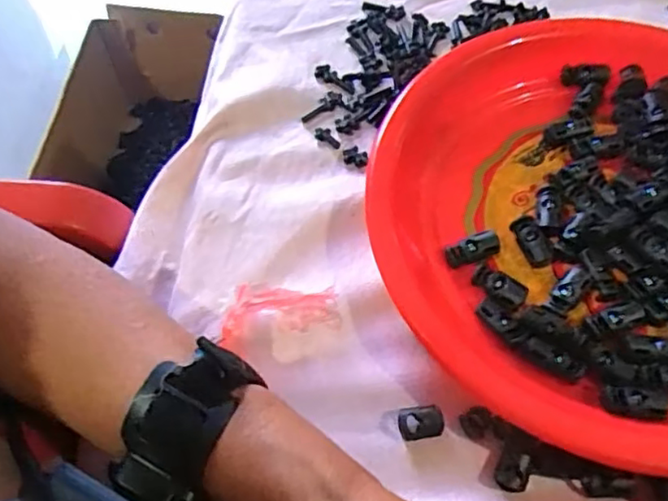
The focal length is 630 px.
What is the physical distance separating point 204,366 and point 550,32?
0.287 m

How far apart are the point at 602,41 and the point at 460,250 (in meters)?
0.167

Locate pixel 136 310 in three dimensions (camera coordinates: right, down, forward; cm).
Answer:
(-8.3, 2.5, 26.6)

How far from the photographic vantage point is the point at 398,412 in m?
0.293

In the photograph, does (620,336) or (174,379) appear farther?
(620,336)

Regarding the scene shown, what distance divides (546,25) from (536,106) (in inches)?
1.97

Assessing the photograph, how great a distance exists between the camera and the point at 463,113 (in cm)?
36.3

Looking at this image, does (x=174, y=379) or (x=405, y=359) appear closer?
(x=174, y=379)

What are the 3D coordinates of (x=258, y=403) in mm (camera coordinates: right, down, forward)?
(-28, 58, 237)

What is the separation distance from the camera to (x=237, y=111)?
14.54 inches

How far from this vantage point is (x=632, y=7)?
0.413 m

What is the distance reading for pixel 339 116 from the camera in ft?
1.223

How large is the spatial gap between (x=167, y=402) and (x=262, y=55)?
243mm

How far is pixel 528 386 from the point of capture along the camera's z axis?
27.7 centimetres

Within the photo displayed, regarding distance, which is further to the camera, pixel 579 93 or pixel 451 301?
pixel 579 93

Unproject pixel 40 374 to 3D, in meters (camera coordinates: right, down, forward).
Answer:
(-0.124, 0.052, 0.265)

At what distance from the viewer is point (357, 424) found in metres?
0.292

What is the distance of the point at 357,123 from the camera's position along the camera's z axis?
0.371 m

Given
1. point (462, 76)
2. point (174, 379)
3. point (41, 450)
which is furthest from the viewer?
point (462, 76)

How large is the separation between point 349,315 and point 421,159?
9.4 centimetres

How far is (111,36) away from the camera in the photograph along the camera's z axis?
3.063ft

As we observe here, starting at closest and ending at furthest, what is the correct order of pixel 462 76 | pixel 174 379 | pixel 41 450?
pixel 174 379, pixel 41 450, pixel 462 76

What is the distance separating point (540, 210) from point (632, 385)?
0.097m
